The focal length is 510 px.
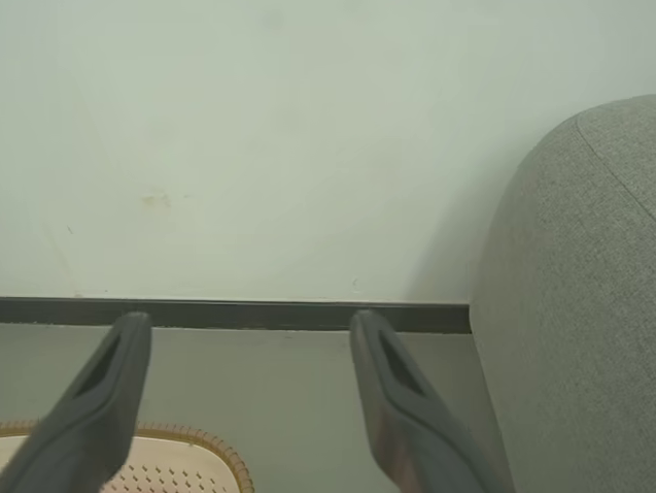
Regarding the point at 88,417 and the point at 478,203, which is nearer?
the point at 88,417

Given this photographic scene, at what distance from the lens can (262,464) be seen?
512 mm

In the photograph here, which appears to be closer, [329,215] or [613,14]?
[613,14]

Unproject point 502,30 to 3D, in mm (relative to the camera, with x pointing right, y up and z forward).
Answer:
(148, 183, 472)

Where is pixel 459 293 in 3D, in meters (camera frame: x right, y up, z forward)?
(0.162, -0.059, 0.634)

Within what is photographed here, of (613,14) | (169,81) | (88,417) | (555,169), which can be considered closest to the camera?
(88,417)

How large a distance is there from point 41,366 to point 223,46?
47.5 centimetres

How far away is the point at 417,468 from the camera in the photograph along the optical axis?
73 mm

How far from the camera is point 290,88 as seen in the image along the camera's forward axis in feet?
1.666

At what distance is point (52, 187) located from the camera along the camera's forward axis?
579 mm

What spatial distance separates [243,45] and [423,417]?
0.471 metres

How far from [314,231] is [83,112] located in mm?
282

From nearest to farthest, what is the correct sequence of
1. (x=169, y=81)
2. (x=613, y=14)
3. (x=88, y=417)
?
(x=88, y=417) → (x=613, y=14) → (x=169, y=81)

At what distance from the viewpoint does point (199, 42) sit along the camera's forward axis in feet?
1.600

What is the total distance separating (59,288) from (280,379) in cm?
34.1

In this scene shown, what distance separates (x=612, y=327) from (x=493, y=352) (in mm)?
174

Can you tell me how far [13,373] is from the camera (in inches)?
24.46

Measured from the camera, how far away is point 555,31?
1.541ft

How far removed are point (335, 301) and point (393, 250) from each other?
0.105 m

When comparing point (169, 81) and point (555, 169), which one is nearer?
point (555, 169)

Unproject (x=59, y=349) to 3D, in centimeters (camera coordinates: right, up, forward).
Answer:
(-37.7, -14.1, 65.6)

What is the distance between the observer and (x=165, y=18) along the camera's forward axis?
47.7 centimetres

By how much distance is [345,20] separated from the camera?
1.552 ft
